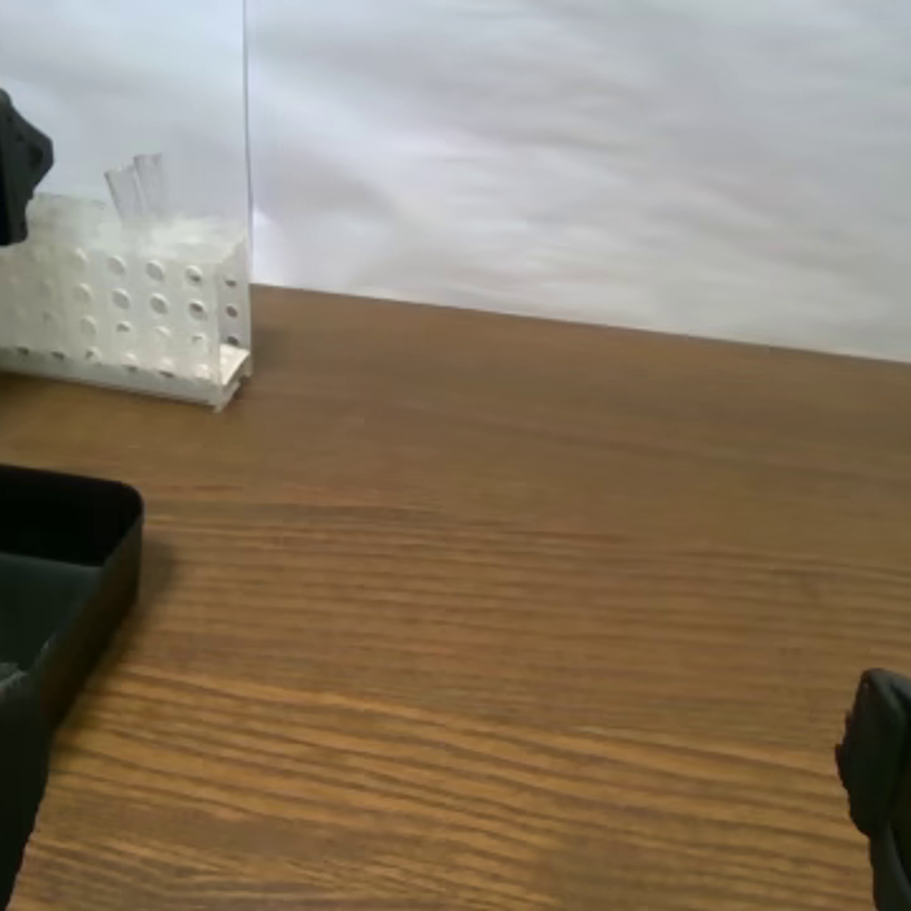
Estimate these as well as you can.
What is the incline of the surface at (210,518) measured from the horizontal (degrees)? 0
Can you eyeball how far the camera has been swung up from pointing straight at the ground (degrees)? 57
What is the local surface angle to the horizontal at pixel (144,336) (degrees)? 88
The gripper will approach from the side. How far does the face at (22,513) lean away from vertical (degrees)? 5
